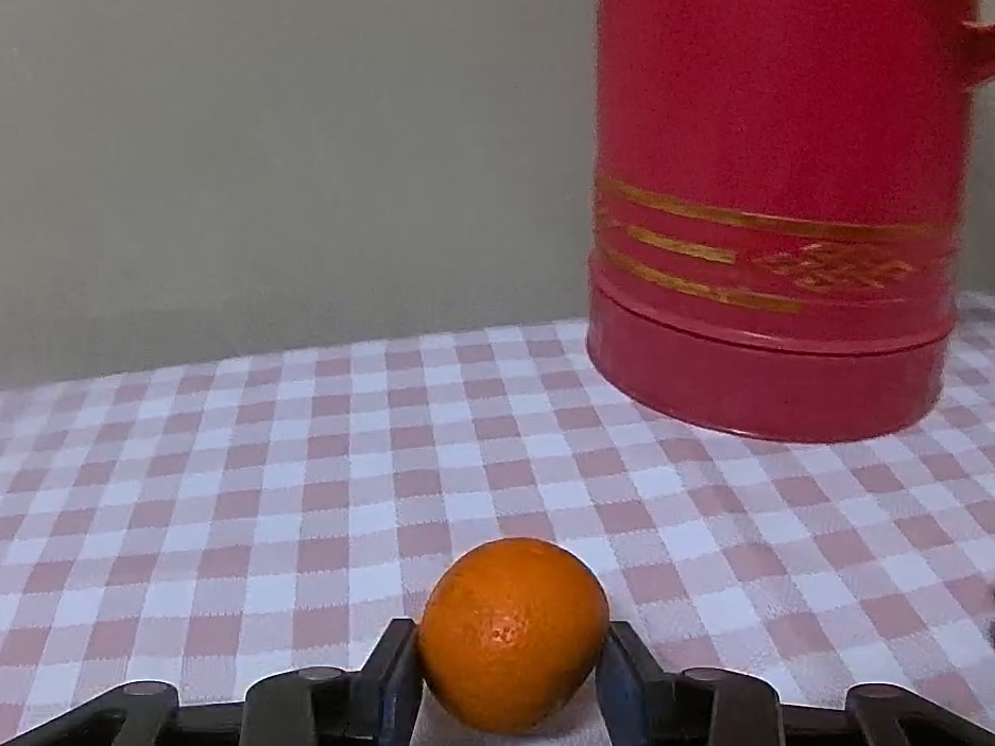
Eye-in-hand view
(1) The round orange at (514, 623) is the target. Does the tall red flask need to go farther from the camera or closer to it to reach it? Pick one.
[A] farther
[B] closer
Solution: [B]
(2) The round orange at (514, 623) is where the tall red flask has to end up. Which way does it move, left or right?
[A] left
[B] right
Solution: [A]
(3) Fingers open to 2 inches. Is the round orange at (514, 623) too wide for them?
[A] No
[B] Yes
Solution: [A]
(4) Which vertical direction in the frame gets the tall red flask over to the round orange at (514, 623)?
[A] down
[B] up
Solution: [A]
